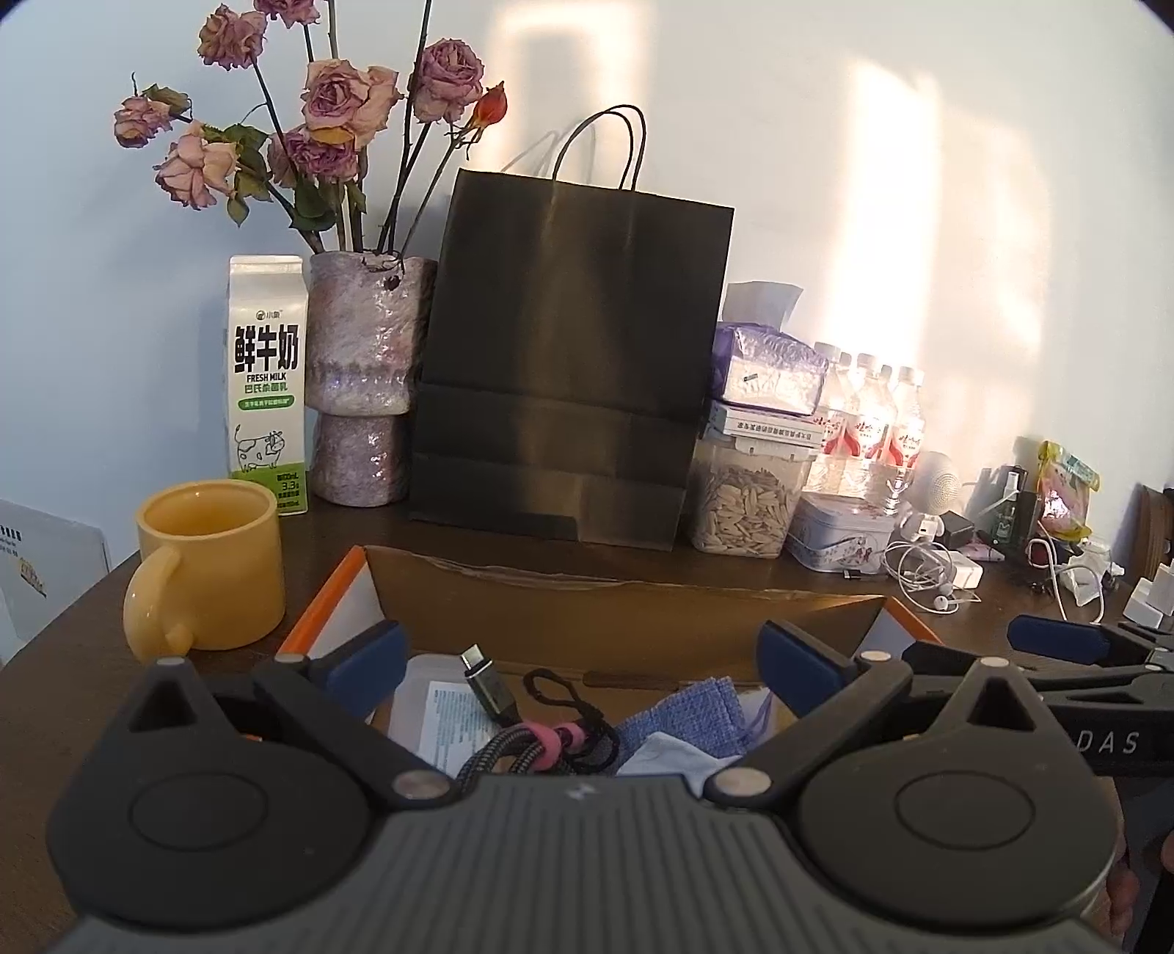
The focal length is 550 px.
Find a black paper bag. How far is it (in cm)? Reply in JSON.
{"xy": [564, 379], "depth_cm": 48.4}
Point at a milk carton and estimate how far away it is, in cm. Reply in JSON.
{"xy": [266, 286], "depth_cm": 38.9}
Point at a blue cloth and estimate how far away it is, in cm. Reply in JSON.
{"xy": [703, 713], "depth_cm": 19.2}
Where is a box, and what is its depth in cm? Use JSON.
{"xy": [833, 534], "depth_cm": 51.6}
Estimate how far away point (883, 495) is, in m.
0.61
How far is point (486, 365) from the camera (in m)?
0.48
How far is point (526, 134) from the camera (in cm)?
50.2
